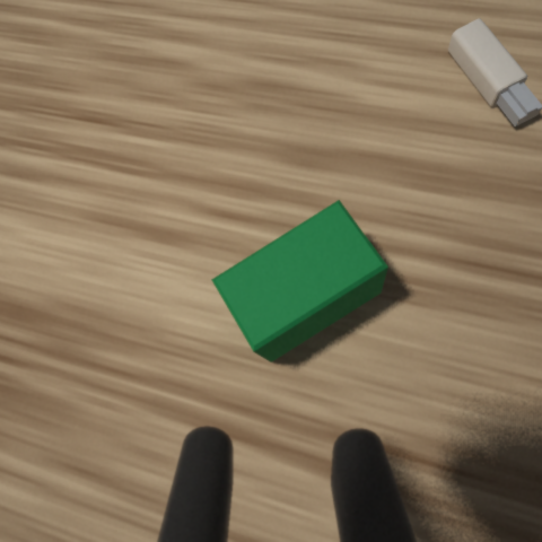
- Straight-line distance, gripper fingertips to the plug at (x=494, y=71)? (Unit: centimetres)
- Something like 20.5 cm.
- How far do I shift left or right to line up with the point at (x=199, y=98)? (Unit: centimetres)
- About 3.9 cm to the left.
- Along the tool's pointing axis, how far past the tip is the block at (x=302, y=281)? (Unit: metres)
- 0.091 m forward.
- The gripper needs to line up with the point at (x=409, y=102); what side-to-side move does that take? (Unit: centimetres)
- Approximately 6.6 cm to the right.
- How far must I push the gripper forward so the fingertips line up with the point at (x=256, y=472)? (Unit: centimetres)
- Close to 9.3 cm.
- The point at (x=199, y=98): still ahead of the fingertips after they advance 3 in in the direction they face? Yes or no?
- yes
